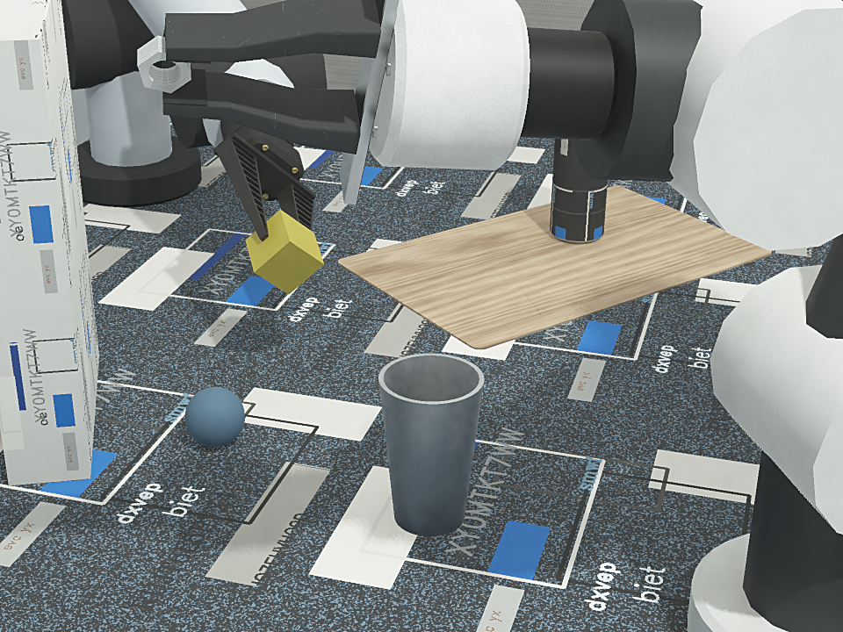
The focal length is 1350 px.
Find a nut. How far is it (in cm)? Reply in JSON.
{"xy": [163, 75], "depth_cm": 55.2}
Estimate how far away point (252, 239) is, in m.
1.021
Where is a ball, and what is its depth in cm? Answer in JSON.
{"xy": [214, 416], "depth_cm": 94.8}
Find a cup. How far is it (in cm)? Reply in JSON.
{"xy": [430, 438], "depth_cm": 83.6}
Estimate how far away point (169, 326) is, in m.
1.146
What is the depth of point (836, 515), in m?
0.669
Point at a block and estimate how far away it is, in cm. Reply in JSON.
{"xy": [284, 253], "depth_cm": 99.6}
